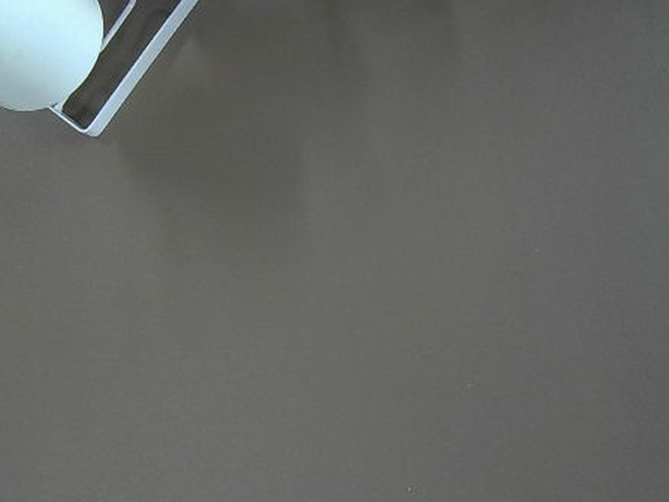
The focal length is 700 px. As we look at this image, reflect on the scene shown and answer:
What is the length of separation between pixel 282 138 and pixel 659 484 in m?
0.275

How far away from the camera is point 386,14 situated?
0.399 meters

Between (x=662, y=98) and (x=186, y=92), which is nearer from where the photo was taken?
(x=662, y=98)

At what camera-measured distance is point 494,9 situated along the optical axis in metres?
0.391

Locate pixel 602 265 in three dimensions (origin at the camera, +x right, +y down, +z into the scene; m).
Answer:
(0.144, 0.008, 0.377)

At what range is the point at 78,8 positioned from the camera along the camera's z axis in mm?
313

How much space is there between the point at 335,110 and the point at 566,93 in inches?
5.08

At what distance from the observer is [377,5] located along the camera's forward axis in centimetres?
40.0

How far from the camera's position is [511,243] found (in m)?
0.384

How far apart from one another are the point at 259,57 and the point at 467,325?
197 mm

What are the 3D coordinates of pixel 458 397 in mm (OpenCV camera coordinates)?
(67, 80, 385)

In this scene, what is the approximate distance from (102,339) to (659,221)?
0.321 m

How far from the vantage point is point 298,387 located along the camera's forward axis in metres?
0.397

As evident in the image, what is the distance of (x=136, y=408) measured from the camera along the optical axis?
16.10 inches

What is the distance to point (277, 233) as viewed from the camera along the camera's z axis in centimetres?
40.2

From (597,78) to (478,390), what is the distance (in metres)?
0.183

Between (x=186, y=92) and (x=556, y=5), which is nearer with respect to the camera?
(x=556, y=5)

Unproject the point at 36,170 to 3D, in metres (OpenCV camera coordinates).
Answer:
(-0.183, -0.050, 0.424)

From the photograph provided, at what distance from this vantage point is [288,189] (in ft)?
1.321

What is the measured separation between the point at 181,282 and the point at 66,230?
80 mm

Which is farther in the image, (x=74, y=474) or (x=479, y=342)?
(x=74, y=474)
